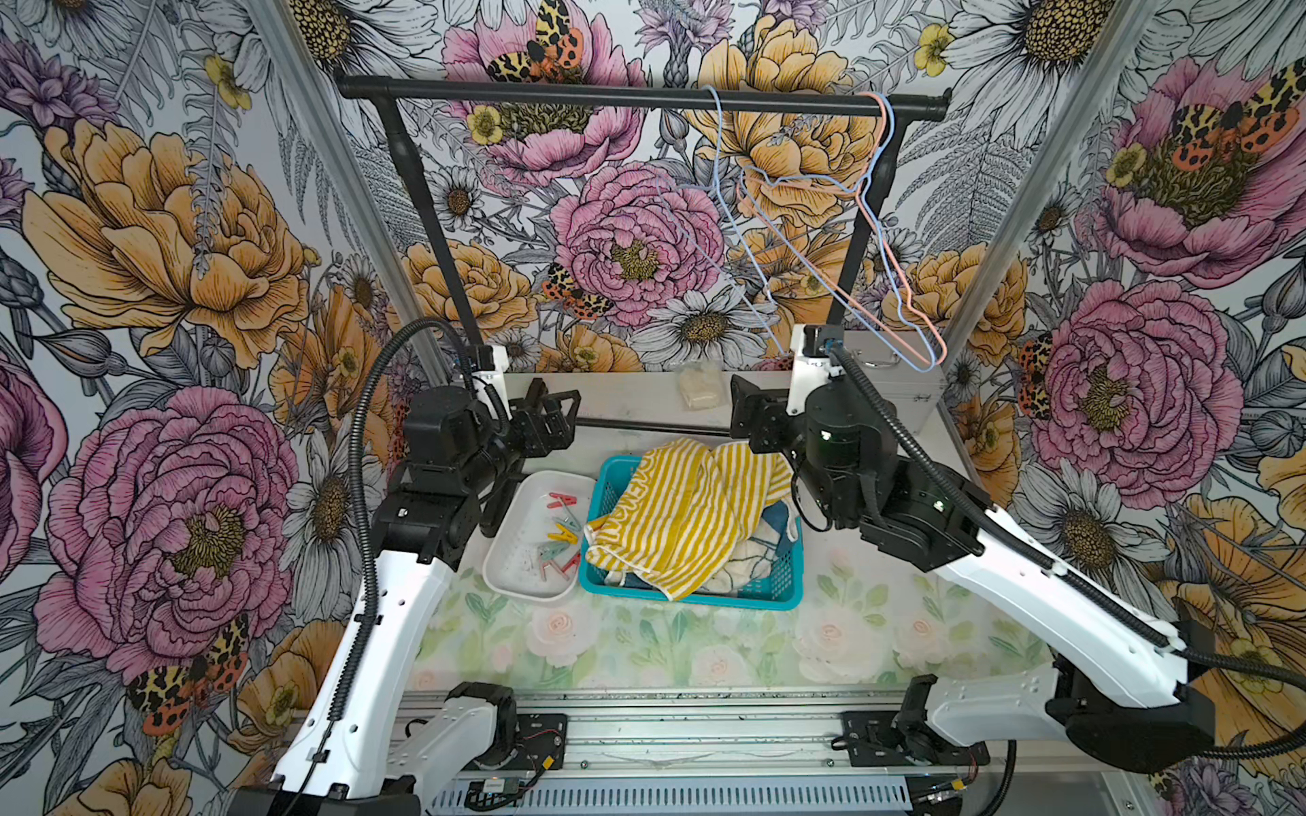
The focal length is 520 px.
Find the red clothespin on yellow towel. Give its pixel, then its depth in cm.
(570, 567), 91.9 cm
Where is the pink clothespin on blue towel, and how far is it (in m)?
(551, 562), 0.921 m
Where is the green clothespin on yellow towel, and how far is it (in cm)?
(546, 551), 92.7 cm
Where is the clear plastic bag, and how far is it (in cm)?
(700, 382), 123.0 cm
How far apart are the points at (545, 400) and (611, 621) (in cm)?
45.5
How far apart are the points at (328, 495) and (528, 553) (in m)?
0.34
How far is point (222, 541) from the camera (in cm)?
65.4
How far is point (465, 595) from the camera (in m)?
0.90
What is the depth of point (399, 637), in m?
0.43
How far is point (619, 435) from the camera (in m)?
1.12
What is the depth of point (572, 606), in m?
0.89
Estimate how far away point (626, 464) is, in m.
0.97
